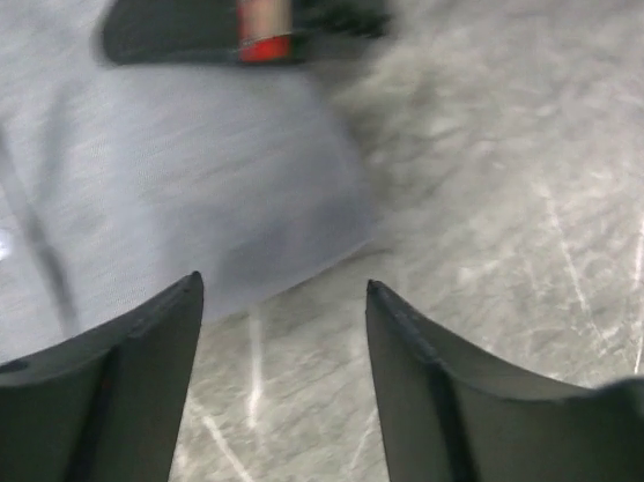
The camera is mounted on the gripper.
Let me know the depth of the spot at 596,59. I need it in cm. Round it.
23 cm or so.
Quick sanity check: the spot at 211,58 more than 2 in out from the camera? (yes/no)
yes
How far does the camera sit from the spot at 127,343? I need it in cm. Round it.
Depth: 9 cm.
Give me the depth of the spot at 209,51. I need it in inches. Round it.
It's about 6 in away.
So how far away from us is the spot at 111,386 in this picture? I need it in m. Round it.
That's 0.08 m.
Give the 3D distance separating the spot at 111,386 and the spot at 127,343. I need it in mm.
They're about 11 mm apart.
